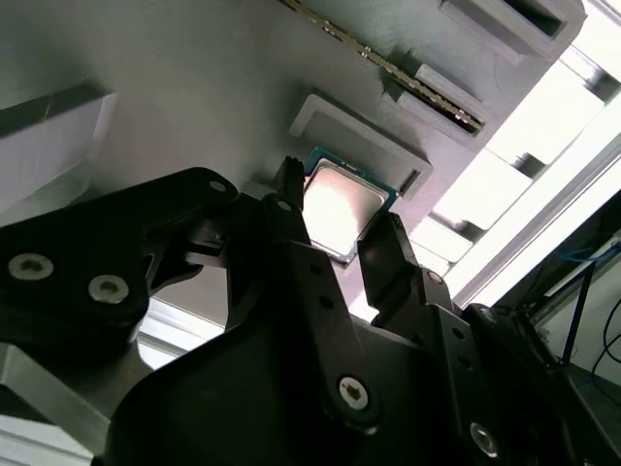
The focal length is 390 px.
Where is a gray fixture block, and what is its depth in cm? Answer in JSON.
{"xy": [324, 123], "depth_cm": 14.7}
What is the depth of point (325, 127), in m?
0.148
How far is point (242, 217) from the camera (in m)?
0.110
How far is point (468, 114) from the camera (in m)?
0.131
